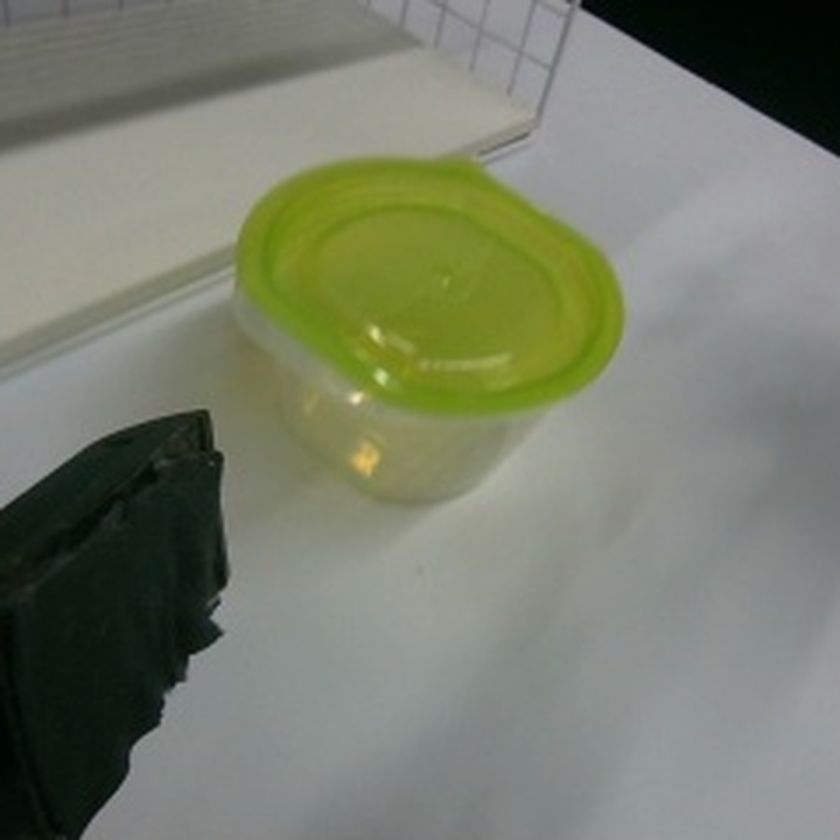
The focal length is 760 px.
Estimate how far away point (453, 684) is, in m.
0.20
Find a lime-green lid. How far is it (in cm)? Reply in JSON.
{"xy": [435, 288], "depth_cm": 21.3}
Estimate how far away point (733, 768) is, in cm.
20.5
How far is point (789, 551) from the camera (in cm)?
26.2
